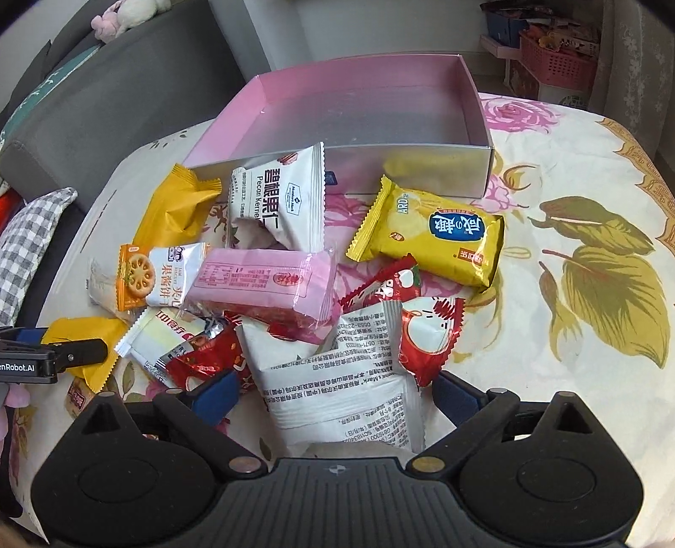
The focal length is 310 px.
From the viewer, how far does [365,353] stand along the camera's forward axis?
12.7cm

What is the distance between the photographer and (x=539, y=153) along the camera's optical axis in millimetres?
216

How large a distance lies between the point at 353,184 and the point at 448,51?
3.546ft

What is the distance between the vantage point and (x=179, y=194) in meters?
0.208

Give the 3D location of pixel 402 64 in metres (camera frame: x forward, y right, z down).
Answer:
(0.274, 0.071, -0.261)

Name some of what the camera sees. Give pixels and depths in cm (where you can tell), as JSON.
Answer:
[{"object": "curtain", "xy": [633, 55]}, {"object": "grey sofa", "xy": [126, 84], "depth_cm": 43.8}, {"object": "pink basket", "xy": [556, 63]}]

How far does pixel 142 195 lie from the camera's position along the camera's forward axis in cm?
31.8

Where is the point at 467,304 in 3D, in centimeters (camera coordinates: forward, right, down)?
(17.2, 7.4, 0.4)

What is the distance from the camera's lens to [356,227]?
0.700 ft

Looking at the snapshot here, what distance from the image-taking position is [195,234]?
22.6cm

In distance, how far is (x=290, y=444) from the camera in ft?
0.387

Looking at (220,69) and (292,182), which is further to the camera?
(220,69)

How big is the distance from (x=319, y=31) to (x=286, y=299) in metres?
1.139

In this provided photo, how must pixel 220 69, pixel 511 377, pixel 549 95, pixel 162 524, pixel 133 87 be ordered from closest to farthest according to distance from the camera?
pixel 162 524, pixel 511 377, pixel 133 87, pixel 549 95, pixel 220 69

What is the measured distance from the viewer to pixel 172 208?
203mm

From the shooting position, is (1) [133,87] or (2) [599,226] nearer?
(2) [599,226]

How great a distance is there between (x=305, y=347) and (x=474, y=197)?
160mm

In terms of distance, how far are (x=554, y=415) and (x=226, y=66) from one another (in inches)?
45.86
